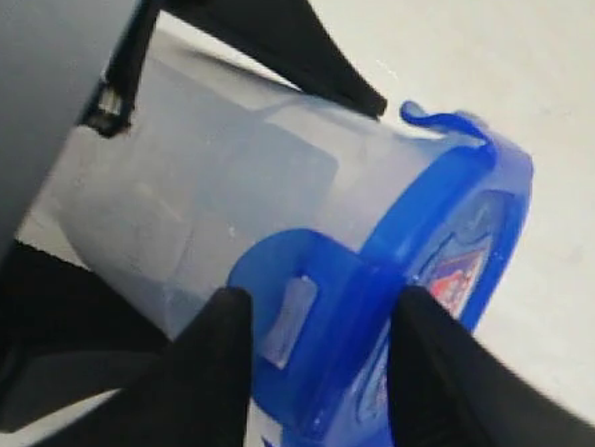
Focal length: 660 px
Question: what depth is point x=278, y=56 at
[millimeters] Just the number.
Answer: 128

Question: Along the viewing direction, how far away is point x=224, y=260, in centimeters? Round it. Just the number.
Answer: 14

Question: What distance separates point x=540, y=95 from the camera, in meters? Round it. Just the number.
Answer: 0.31

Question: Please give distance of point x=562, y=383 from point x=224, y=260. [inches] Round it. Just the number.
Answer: 8

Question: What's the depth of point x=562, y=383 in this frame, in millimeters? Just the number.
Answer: 291

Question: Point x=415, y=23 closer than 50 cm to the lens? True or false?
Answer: true

